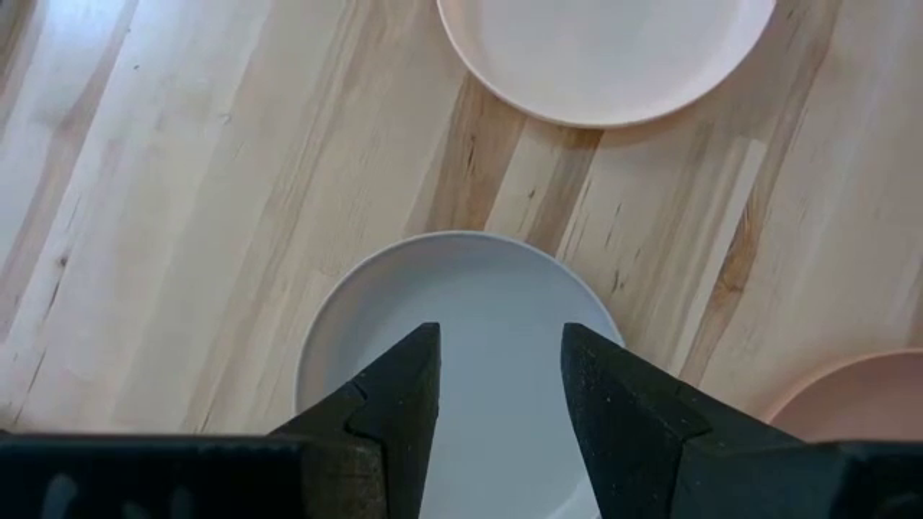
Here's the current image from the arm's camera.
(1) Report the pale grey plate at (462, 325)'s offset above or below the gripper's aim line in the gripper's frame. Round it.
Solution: 3 inches down.
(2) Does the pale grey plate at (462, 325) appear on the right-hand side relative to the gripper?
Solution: no
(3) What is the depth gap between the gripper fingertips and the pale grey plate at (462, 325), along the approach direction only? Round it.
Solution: 6 inches forward.
